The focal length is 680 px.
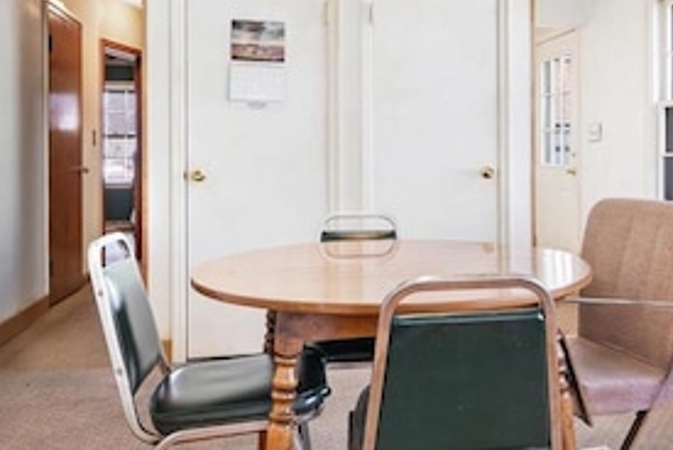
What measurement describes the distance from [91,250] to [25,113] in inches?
125

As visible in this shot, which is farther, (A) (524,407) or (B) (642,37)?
(B) (642,37)

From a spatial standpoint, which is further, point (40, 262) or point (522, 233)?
point (40, 262)

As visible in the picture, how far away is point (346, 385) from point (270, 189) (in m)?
1.09

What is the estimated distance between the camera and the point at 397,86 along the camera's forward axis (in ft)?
11.9

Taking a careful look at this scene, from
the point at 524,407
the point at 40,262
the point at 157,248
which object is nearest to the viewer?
the point at 524,407

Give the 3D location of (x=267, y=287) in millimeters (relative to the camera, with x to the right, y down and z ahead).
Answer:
(-142, 135, 1544)

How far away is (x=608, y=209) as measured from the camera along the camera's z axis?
201cm

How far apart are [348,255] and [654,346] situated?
35.3 inches

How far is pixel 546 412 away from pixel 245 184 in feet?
8.52

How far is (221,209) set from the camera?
3.61 meters

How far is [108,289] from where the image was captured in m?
1.57

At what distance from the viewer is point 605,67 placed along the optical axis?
4.51 metres

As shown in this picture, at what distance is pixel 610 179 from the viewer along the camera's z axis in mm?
4498

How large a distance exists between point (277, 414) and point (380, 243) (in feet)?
3.10

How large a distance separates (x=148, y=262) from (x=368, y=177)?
1.20m

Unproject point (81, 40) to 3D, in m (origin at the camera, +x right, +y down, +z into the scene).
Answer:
(-1.91, -1.44, 5.42)

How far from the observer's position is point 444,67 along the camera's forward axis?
3.63 m

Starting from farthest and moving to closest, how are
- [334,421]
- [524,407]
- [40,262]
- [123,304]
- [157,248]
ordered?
1. [40,262]
2. [157,248]
3. [334,421]
4. [123,304]
5. [524,407]

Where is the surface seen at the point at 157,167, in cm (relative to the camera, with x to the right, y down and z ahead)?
(-88, -30, 356)

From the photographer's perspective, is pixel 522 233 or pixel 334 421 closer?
pixel 334 421

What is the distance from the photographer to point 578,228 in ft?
16.4

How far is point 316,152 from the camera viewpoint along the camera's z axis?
3.63 metres
